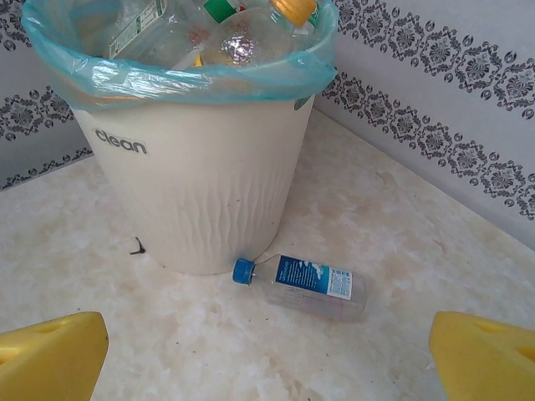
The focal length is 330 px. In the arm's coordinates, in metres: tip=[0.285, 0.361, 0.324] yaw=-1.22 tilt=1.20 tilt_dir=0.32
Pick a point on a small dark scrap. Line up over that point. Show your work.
Small dark scrap: pixel (141, 250)
Where the gripper would land: below the image
Offset right in the image: about -0.155 m
Offset up in the image: about 0.230 m
Image right, in the arm's axes = (cos(yaw), sin(yaw)) = (cos(-1.22), sin(-1.22)) = (0.344, -0.939)
Image up, in the arm's axes = (-sin(yaw), cos(yaw)) = (0.939, 0.344)
Move = offset right * image right + offset up * image up = -0.155 * (0.344, -0.939) + 0.230 * (0.939, 0.344) = (0.163, 0.225) m
Goal = tip + move = (0.285, 0.361) + (0.163, 0.225) = (0.448, 0.586) m
Length of the move = sqrt(0.163^2 + 0.225^2) = 0.278 m
Lined up to begin with (within 0.02 m)? 0.278 >= 0.02, so no
